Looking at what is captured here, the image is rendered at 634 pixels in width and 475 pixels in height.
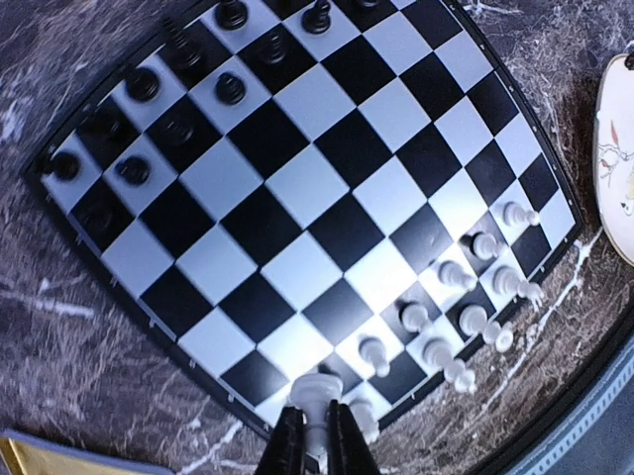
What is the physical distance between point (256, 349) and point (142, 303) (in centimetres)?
6.9

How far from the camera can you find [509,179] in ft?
0.617

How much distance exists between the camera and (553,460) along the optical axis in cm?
26.6

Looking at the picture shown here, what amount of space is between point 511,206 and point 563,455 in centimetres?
34.2

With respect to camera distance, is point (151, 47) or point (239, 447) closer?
point (151, 47)

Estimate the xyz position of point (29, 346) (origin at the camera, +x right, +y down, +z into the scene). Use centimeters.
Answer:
(-20.2, 7.8, 18.0)

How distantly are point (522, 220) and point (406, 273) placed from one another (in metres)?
0.084

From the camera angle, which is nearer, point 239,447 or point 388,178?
point 388,178

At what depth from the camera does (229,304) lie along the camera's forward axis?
0.177 meters

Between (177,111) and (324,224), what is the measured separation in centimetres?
9.7

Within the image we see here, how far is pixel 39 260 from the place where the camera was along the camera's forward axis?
0.173 metres

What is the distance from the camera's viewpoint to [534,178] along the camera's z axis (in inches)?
7.51

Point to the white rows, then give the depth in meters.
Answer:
[474, 320], 0.188 meters

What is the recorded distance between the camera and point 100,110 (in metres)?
0.150

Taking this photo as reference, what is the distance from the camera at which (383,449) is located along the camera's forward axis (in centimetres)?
22.7

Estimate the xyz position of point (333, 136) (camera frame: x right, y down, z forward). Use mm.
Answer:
(13, -53, 170)

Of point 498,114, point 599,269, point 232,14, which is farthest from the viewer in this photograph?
point 599,269

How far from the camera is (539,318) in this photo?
0.748ft
